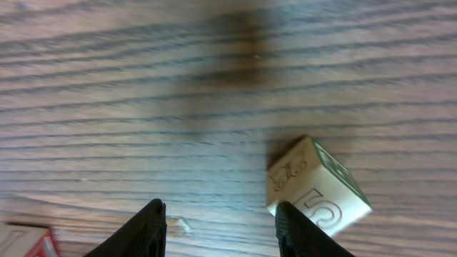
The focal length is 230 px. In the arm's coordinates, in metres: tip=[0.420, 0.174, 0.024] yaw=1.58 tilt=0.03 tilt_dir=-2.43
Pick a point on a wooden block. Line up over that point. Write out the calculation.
Wooden block: pixel (310, 181)
Going straight down, the gripper lands at: (227, 168)
Offset right in the image ≈ 0.034 m
Offset up in the image ≈ 0.012 m, ignoring height (the point only appears below the landing spot because of the viewpoint)
Image right, in the arm's axes = (cos(yaw), sin(yaw)) = (cos(1.58), sin(1.58)) = (-0.009, 1.000)
Image up, in the arm's axes = (-sin(yaw), cos(yaw)) = (-1.000, -0.009)
Move = offset right × image right + offset up × image up = 0.034 × (-0.009, 1.000) + 0.012 × (-1.000, -0.009) = (-0.012, 0.034) m
Goal = tip + move = (0.420, 0.174) + (-0.012, 0.034) = (0.408, 0.208) m
Length of the move = √((-0.012)² + 0.034²) = 0.036 m
Lined up to begin with (within 0.02 m)? 0.036 ≥ 0.02, so no
